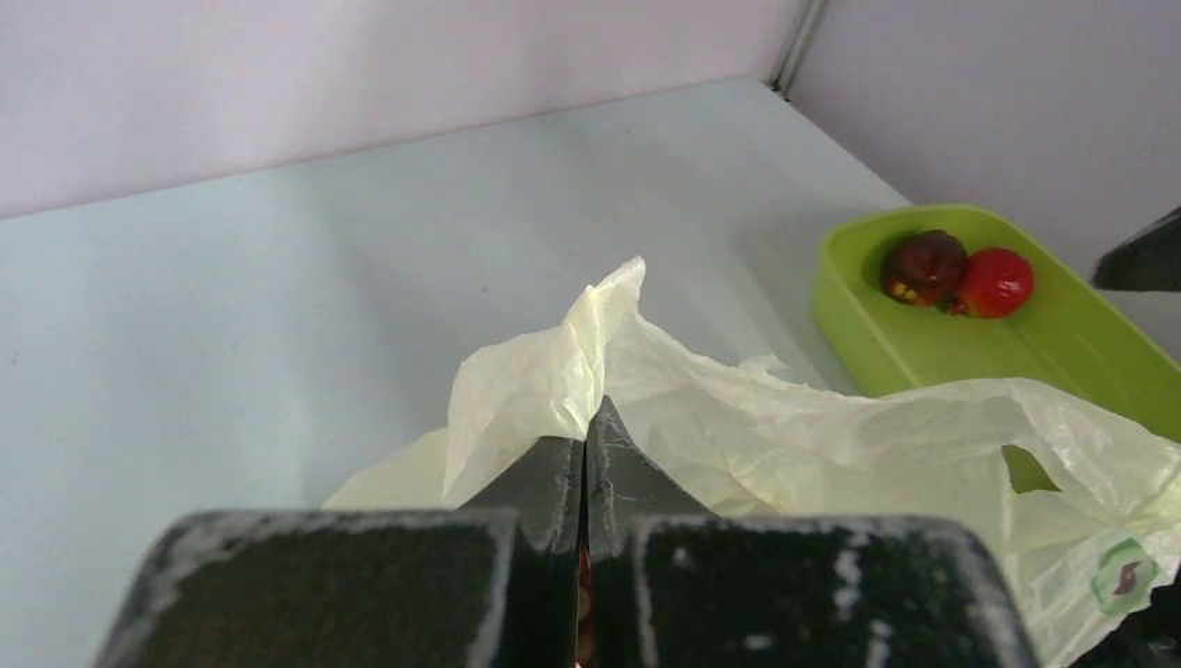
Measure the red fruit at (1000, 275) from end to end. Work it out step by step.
Actual size ≈ 7.6 cm
Endpoints: (980, 318), (1012, 251)
Size in the image = √((1012 − 980)² + (318 − 251)²) = 74 px
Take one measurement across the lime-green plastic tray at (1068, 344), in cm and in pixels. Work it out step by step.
Actual size ≈ 31.4 cm
Endpoints: (815, 285), (1143, 334)
Size in the image = √((1143 − 815)² + (334 − 285)²) = 332 px
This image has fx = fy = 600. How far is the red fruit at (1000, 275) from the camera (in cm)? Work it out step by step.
Distance = focal length × actual size / size in the image = 600 × 7.6 / 74 = 61.6 cm
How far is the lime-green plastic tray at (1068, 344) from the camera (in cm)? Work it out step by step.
Distance = focal length × actual size / size in the image = 600 × 31.4 / 332 = 56.7 cm
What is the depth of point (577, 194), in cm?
68.8
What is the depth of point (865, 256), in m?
0.65
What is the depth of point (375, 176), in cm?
65.2
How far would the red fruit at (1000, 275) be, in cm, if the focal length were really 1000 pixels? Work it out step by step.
Distance = focal length × actual size / size in the image = 1000 × 7.6 / 74 = 102.7 cm
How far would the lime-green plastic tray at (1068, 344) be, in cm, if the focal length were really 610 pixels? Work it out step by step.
Distance = focal length × actual size / size in the image = 610 × 31.4 / 332 = 57.7 cm
